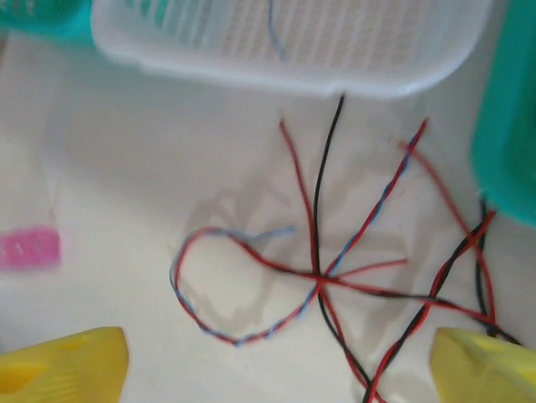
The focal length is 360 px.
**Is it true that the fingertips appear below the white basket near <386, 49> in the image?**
Yes.

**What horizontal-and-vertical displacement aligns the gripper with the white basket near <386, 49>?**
8.4 centimetres right, 6.5 centimetres up.

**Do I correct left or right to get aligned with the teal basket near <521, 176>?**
Right.

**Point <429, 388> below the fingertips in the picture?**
Yes.

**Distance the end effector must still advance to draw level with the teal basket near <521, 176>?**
15.7 centimetres.

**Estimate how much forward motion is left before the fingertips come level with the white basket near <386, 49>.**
23.9 centimetres.

